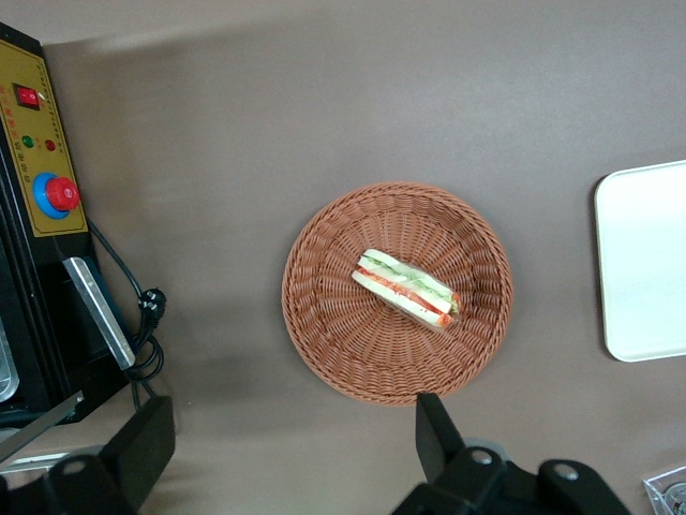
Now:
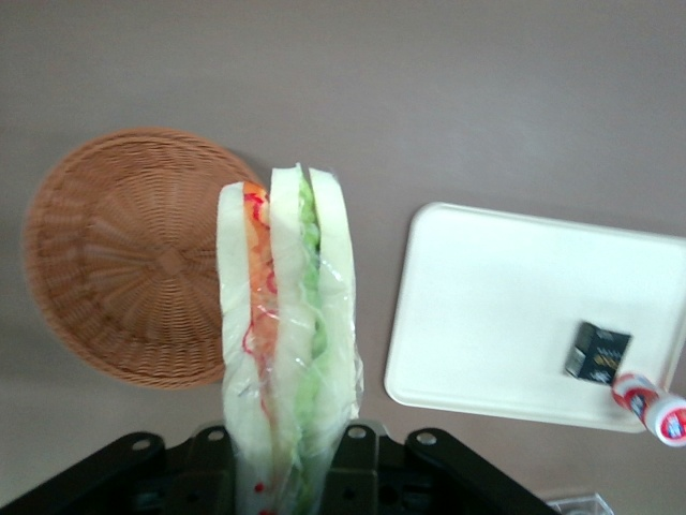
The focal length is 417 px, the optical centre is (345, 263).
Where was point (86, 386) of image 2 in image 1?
[342, 422]
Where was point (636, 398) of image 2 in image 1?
out of view
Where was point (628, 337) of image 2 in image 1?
out of view
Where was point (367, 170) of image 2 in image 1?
[539, 165]
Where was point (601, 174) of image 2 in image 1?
out of view
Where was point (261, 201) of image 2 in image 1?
moved
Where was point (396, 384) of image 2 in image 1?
[617, 346]
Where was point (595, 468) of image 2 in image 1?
out of view
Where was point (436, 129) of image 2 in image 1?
[592, 109]
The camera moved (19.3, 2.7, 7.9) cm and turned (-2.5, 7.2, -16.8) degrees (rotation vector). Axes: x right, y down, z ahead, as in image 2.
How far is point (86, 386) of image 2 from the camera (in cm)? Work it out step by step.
Same point in image 1: (342, 422)
Lens distortion: small
Corrected for the turn = (342, 422) rotated by (2.5, -7.2, 16.8) degrees = (247, 389)
Parallax in x = 247 - 86 = 161 px
Pixels from centre = 247 - 345 = -98 px
Depth = (focal length * move right - pixels from centre * move ahead) / parallax = (417 * 19.3 - (-98) * 7.9) / 161 = (8048.1 - (-774.2)) / 161 = 8822.3 / 161 = 54.8 cm
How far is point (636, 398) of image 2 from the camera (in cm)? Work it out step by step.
Same point in image 1: out of view, so can't triangulate
Depth ~ 51.9 cm
